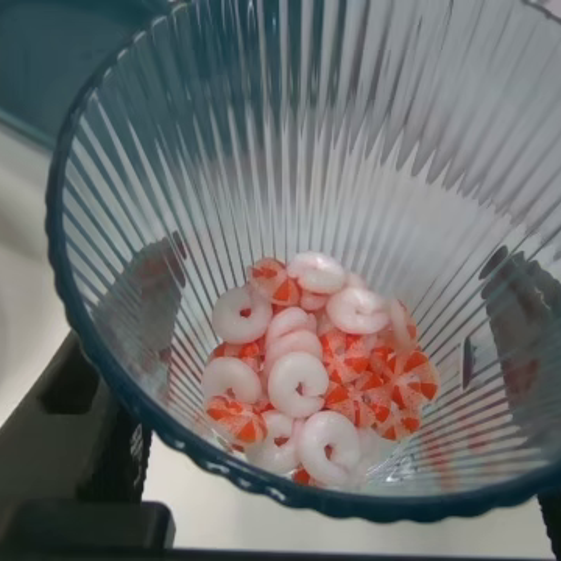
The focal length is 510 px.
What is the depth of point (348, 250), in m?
0.153
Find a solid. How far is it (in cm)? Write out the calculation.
Position in the image: (315, 382)
Edge pixels: (270, 398), (325, 371)
Size in the image = √((325 - 270)² + (398 - 371)²) = 61 px
Actual size ≈ 1.5 cm
Distance = focal length · actual size / size in the image = 510 · 1.5 / 61 = 12.5 cm
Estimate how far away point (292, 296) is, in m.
0.138
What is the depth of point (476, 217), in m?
0.129
